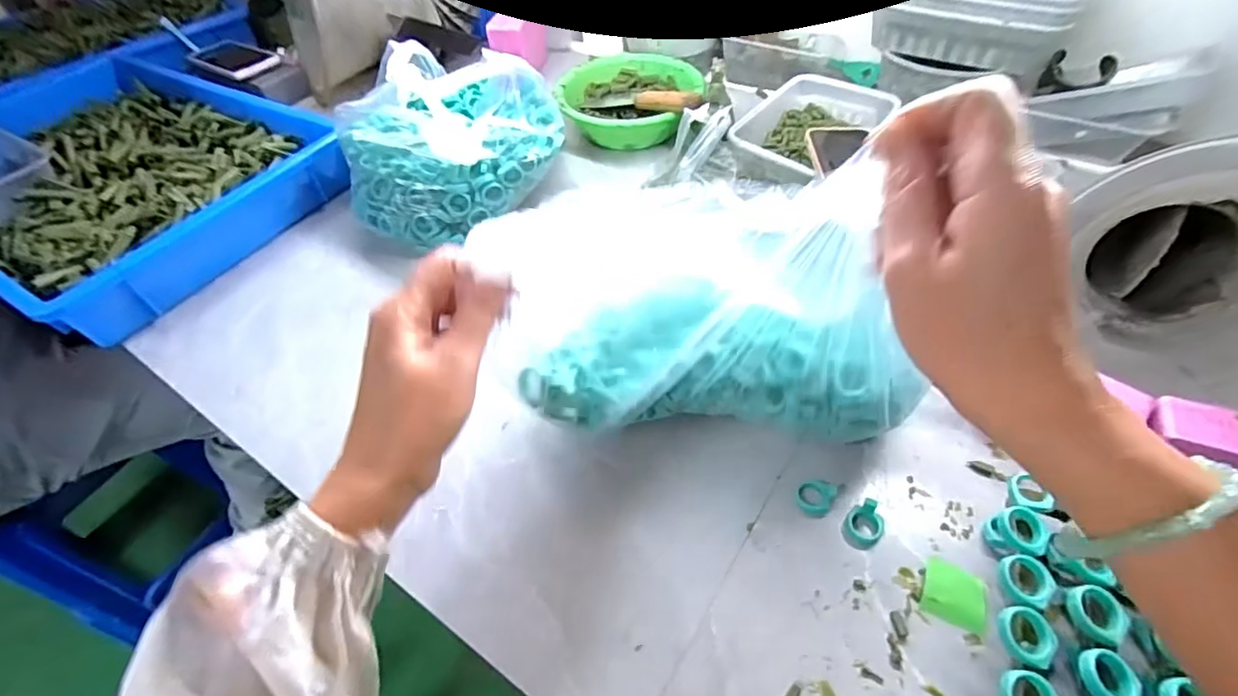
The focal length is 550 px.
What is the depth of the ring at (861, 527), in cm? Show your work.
Edges: (866, 498), (866, 550)
Real size ≈ 3.8 cm
Size in the image = 550 − 498 = 52 px
Depth = focal length × real size / size in the image = 550 × 3.8 / 52 = 40.2 cm
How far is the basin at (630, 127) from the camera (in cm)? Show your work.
Edges: (555, 89), (704, 89)
Real size ≈ 21.8 cm
Size in the image = 704 − 555 = 149 px
Depth = focal length × real size / size in the image = 550 × 21.8 / 149 = 80.5 cm
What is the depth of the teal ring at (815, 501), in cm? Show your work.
Edges: (796, 494), (838, 494)
Real size ≈ 3.2 cm
Size in the image = 838 − 796 = 42 px
Depth = focal length × real size / size in the image = 550 × 3.2 / 42 = 41.9 cm
